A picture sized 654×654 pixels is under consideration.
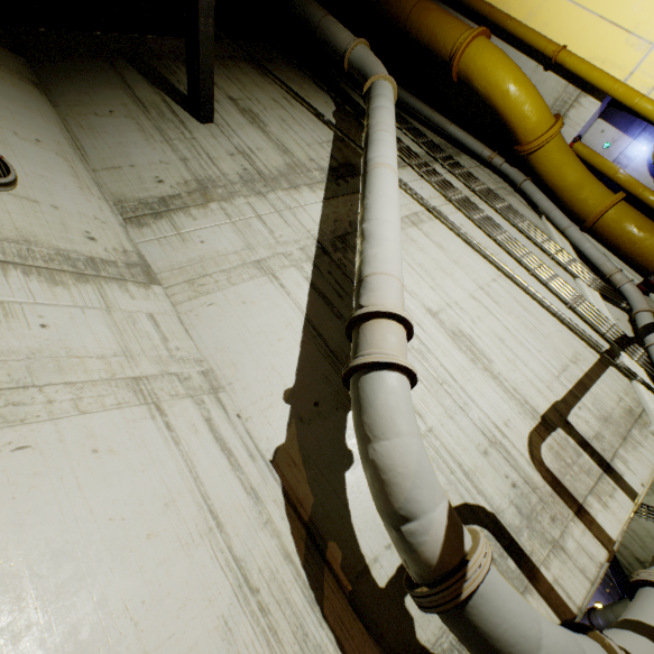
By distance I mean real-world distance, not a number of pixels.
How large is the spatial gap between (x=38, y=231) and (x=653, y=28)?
959 centimetres

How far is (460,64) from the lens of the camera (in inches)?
286

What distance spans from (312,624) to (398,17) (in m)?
10.5

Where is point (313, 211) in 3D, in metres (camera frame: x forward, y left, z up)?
(5.91, 0.21, 1.90)

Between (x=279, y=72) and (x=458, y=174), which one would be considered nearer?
(x=458, y=174)

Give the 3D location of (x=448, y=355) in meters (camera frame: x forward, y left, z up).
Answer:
(4.84, -1.65, -0.38)

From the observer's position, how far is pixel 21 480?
6.72ft

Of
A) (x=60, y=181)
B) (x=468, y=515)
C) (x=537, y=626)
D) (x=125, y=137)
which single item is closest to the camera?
(x=537, y=626)

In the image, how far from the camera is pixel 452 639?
299cm

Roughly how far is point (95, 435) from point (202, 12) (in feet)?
19.8

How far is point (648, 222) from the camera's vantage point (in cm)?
696

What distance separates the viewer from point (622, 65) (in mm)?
6477

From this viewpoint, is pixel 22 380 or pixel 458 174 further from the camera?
pixel 458 174

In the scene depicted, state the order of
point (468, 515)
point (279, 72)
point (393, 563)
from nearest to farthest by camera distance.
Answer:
1. point (393, 563)
2. point (468, 515)
3. point (279, 72)

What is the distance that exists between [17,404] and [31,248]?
1743 millimetres

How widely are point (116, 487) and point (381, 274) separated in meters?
2.74

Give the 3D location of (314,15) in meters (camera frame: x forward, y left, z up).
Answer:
(7.53, 0.25, 6.48)

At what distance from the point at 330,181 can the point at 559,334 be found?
4.67 m

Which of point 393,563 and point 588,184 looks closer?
point 393,563

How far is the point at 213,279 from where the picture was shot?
15.0ft

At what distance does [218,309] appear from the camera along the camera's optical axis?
170 inches

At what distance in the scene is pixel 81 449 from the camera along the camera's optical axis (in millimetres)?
2381

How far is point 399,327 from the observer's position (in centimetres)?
321
